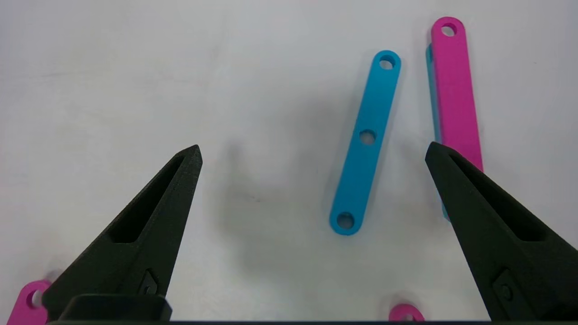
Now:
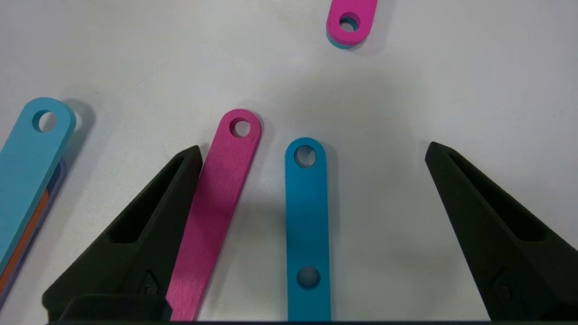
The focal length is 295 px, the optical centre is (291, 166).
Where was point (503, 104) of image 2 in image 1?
out of view
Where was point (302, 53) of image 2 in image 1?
[431, 237]
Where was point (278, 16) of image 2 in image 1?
[402, 210]
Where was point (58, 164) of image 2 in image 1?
out of view
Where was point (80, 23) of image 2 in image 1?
[248, 259]
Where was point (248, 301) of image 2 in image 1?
out of view
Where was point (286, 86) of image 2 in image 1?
[428, 270]
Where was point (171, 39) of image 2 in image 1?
[324, 254]
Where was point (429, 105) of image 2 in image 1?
hidden
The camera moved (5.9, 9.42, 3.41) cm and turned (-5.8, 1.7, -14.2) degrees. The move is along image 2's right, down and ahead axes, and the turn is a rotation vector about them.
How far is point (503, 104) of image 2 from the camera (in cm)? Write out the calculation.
In image 1: out of view, so can't triangulate
Depth by eye ≈ 14.1 cm
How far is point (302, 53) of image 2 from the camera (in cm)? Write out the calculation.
In image 1: (431, 237)
Lens distortion: small
Corrected for the turn = (431, 237) rotated by (5.8, -1.7, 14.2) degrees = (400, 235)
Disparity in y = 235 - 53 = 182 px
Pixels from centre = 235 - 166 = 69 px
Depth = (focal length × move down - pixels from centre × move ahead) / disparity = (295 × 9.42 - 69 × 3.41) / 182 = (2778.9 - 235.29) / 182 = 2543.61 / 182 = 14.0 cm
